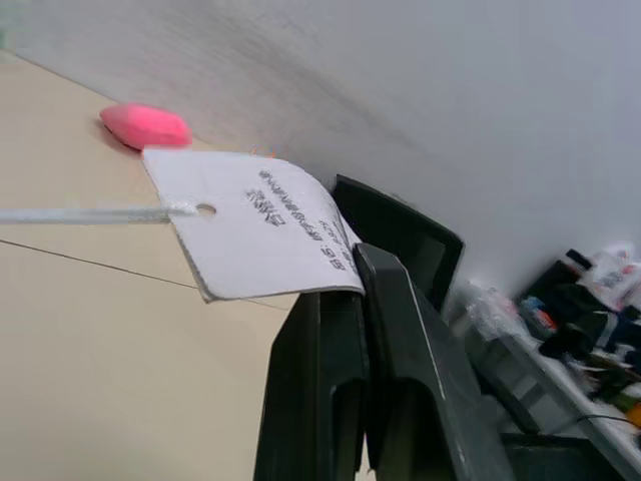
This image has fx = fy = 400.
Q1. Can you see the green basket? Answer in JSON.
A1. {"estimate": false}

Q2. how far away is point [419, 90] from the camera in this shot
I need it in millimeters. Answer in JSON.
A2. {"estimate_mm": 821}

